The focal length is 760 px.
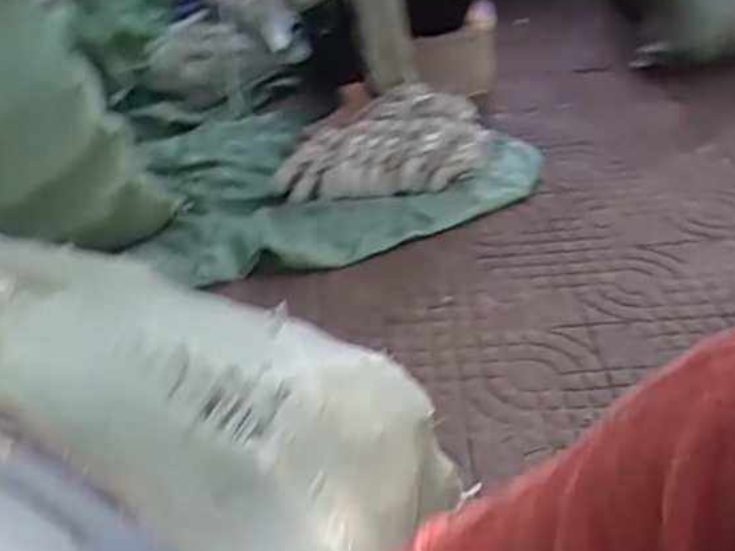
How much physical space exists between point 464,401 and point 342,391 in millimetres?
476

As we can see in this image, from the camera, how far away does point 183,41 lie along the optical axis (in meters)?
1.854

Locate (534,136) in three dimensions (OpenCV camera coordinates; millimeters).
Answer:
(403, -336, 1816)

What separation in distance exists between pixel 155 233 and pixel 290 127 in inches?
19.26

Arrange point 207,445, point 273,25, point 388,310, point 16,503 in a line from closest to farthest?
point 16,503 < point 207,445 < point 388,310 < point 273,25

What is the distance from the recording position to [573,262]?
5.000 ft

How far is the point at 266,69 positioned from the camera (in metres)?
2.067

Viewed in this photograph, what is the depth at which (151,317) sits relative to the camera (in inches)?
34.25

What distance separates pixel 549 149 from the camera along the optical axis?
1.805m

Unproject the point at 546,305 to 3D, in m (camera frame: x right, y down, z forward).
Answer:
(0.337, 0.056, 1.417)

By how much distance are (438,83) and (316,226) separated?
0.434 m

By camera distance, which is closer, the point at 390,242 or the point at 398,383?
the point at 398,383

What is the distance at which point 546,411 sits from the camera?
1209mm

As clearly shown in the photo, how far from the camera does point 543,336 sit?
53.29 inches

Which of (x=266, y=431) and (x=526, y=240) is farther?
(x=526, y=240)

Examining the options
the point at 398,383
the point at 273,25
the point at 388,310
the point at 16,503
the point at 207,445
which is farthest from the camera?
the point at 273,25

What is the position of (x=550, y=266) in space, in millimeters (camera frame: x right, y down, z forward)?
(372, -18, 1528)

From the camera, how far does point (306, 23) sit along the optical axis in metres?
1.562

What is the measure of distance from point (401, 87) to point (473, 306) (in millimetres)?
547

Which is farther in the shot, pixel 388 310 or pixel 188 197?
pixel 188 197

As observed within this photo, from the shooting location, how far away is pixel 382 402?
0.842m

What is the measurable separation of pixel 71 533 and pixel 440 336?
0.904 m

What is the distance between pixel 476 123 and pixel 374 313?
570 millimetres
